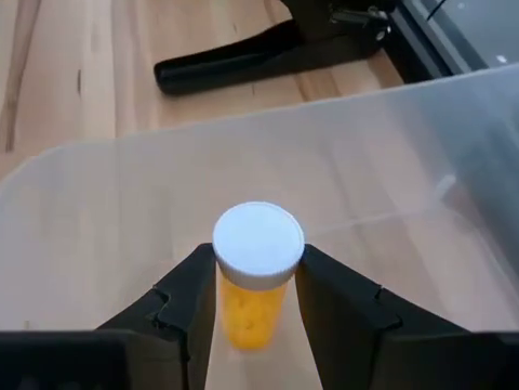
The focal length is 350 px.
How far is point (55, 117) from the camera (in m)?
0.210
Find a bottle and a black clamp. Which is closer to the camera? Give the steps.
Bottle: at (258, 243), depth ≈ 9.8 cm
Black clamp: at (333, 34), depth ≈ 20.4 cm
Comparison: 9.8 < 20.4
Closer: bottle
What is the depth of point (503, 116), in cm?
12.4
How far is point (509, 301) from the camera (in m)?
0.154
